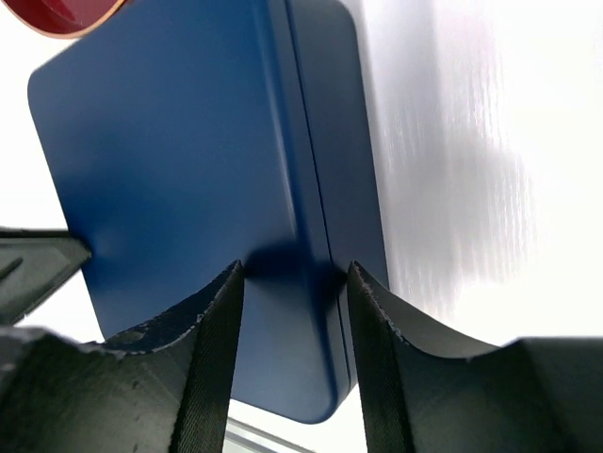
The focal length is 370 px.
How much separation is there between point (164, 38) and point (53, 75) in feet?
0.30

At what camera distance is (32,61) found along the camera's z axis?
1.018 feet

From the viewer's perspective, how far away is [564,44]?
0.12 m

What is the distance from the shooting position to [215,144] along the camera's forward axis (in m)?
0.14

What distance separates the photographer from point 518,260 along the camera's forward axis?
14.7 cm

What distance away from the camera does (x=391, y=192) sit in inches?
6.61

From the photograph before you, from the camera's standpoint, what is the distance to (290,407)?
15.9cm

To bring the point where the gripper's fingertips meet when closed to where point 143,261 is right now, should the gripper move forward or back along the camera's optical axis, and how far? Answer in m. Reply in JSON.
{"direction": "forward", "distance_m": 0.039}

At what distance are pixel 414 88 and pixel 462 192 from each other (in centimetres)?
4.7

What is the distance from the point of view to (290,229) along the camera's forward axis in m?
0.13

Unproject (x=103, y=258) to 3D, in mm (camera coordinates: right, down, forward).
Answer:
(-115, 18, 212)

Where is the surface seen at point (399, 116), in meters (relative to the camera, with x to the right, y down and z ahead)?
(0.041, -0.047, 0.157)

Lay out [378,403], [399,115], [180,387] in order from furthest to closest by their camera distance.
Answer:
1. [399,115]
2. [378,403]
3. [180,387]

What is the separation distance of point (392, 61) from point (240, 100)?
0.224 feet

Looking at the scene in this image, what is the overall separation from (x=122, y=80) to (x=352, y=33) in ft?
0.33

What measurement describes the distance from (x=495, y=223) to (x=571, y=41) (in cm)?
6.6

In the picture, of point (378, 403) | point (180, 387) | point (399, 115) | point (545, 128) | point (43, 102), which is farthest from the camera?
point (43, 102)

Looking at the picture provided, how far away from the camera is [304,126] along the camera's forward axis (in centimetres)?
12.9

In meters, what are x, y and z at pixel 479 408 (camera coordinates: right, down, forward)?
(0.023, 0.024, 0.049)

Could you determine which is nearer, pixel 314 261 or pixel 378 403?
pixel 378 403

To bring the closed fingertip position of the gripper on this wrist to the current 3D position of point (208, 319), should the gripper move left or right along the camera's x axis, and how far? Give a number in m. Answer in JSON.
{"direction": "left", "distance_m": 0.021}

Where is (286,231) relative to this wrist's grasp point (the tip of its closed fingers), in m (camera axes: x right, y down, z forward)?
(-0.003, -0.016, -0.018)

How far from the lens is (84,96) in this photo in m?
0.18

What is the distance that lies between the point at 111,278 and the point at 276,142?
147 mm

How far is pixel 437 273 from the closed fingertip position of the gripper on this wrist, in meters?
0.07

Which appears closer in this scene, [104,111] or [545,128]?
[545,128]

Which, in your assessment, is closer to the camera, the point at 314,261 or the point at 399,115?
the point at 314,261
